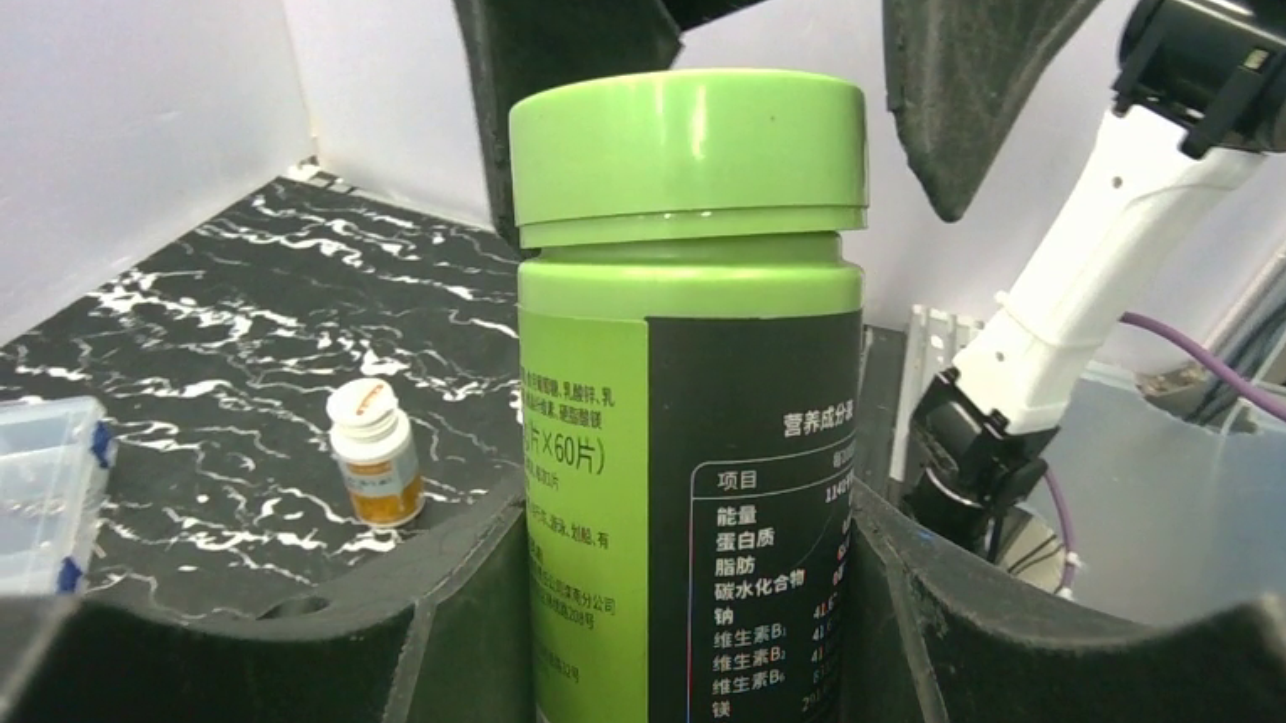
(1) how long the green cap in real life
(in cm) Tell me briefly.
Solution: Best guess, 4.5 centimetres.
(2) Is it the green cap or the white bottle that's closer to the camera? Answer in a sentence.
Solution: The green cap is closer to the camera.
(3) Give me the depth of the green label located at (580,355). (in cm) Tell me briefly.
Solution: 8.9 centimetres.
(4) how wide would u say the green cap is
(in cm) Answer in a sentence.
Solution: I'd put it at 1.8 centimetres.
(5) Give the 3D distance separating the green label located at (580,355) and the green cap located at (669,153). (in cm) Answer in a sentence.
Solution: I'd say 2.6 centimetres.
